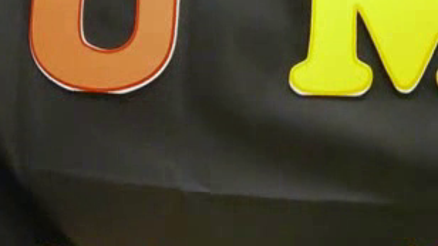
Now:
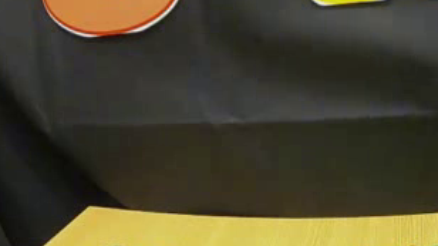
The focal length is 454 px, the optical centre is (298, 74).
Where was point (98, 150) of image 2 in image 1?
[64, 197]
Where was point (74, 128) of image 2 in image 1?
[43, 174]
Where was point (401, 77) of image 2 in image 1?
[364, 165]
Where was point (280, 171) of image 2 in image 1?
[238, 240]
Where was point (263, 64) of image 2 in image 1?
[236, 140]
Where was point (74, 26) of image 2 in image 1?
[58, 77]
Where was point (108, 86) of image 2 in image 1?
[83, 139]
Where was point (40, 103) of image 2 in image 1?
[12, 144]
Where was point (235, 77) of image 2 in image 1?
[207, 149]
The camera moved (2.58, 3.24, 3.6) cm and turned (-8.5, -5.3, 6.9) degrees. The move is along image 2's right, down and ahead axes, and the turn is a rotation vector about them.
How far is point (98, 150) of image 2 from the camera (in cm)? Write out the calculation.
Match in image 1: (64, 197)
Lens distortion: too large to triangulate
Depth ≈ 66.7 cm
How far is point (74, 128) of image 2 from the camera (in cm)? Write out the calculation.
Match in image 1: (43, 174)
Lens distortion: too large to triangulate
Depth ≈ 66.2 cm
